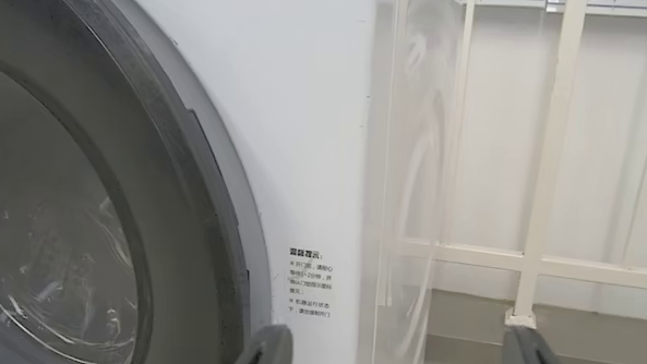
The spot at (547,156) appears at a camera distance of 118.4 cm.
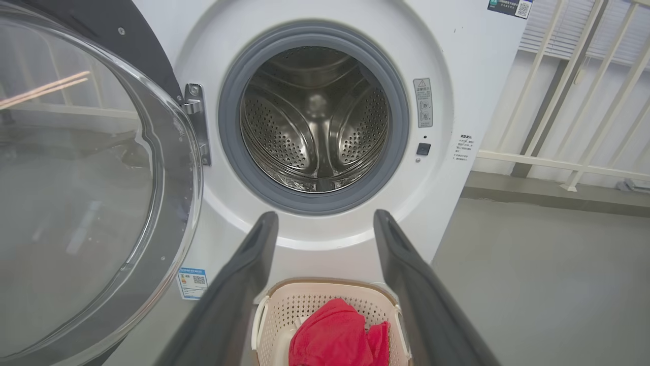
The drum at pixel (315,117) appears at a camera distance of 81.4 cm.
